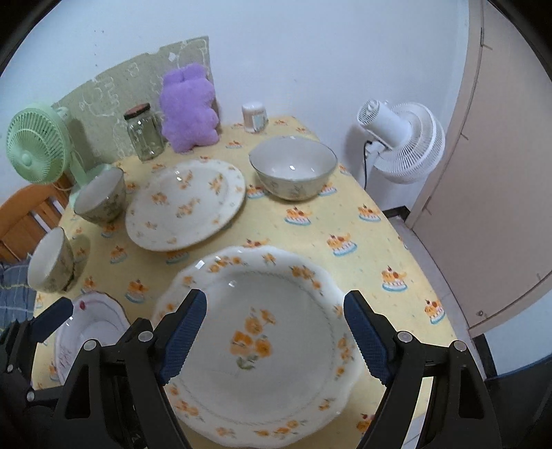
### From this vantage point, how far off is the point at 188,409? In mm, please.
133 mm

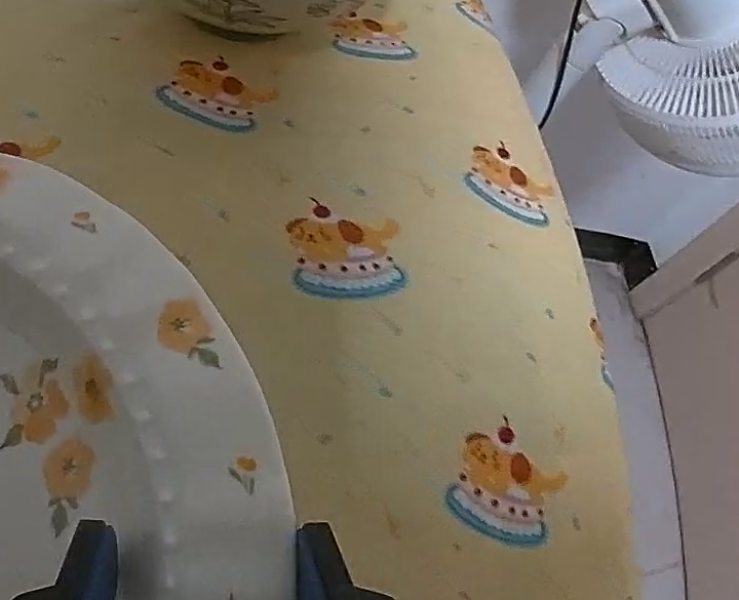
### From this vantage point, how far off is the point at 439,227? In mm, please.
221 mm

